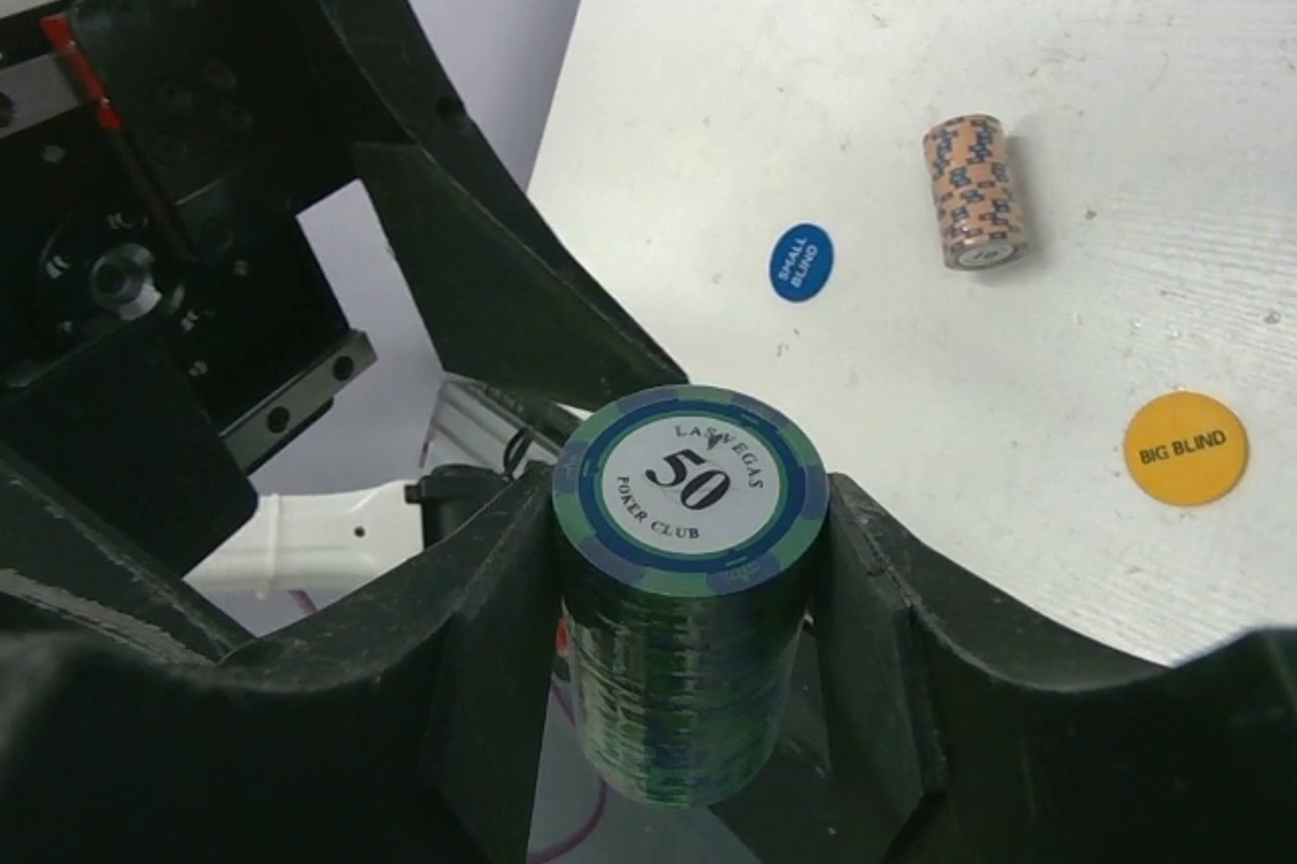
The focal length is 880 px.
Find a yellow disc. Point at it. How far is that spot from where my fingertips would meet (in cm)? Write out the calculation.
Where the fingertips would meet: pixel (685, 484), depth ≈ 14.9 cm
Yellow disc: pixel (1184, 448), depth ≈ 36.7 cm
Ahead = object depth − fingertip depth = 36.7 − 14.9 = 21.8 cm
Right of the fingertips ≈ 20.5 cm
Down from the fingertips ≈ 1.2 cm
Distance = √(ahead² + right² + down²) = √(21.8² + 20.5² + 1.2²) = 29.9 cm
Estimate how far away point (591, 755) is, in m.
0.16
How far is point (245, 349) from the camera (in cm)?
19.5
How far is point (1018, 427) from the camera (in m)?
0.43
